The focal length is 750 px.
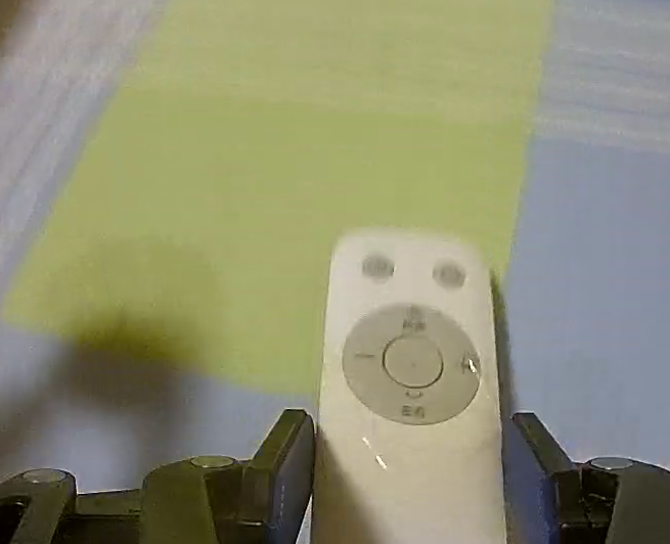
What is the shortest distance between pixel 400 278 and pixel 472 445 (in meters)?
0.039

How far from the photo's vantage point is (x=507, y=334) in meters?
0.194

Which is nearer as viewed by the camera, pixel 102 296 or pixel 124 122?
pixel 102 296

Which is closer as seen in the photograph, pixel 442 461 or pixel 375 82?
pixel 442 461

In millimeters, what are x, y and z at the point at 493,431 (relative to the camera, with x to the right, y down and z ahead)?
(30, 30, 140)

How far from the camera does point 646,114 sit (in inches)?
8.69

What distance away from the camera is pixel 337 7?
0.263m

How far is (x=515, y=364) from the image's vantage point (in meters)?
0.190

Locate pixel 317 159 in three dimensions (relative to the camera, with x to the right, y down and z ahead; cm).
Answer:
(-0.5, -3.4, 23.2)

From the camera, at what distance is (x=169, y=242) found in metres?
0.225

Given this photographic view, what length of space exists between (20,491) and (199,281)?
0.432ft

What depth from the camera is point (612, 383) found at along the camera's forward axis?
18.3 centimetres

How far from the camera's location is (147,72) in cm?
26.3

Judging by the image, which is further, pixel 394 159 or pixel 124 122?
pixel 124 122

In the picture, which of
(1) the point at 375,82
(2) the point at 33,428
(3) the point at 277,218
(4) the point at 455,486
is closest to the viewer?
(4) the point at 455,486

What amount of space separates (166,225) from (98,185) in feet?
0.104

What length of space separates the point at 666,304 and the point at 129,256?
0.506ft

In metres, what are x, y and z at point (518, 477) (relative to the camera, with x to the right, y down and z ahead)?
(0.030, 0.034, 0.121)

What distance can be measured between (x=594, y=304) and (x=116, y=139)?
0.162m

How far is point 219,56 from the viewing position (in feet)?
0.854

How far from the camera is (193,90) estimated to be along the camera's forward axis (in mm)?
254

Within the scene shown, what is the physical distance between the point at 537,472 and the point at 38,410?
0.495ft

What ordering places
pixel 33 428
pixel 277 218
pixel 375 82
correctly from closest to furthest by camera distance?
pixel 33 428, pixel 277 218, pixel 375 82
